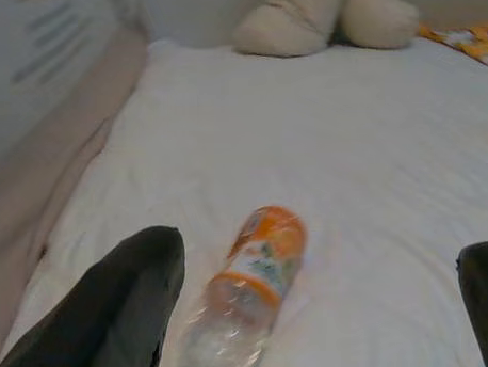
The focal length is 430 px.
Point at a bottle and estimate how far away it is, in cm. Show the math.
Location: (242, 312)
Edges: (200, 301), (270, 333)
Size in pixels = sqrt((270 - 200)**2 + (333 - 301)**2) = 77 px
True size ~ 5.8 cm
Distance = focal length * true size / size in pixels = 430 * 5.8 / 77 = 32.4 cm
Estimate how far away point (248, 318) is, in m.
0.314
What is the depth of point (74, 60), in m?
0.654
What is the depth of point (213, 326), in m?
0.309
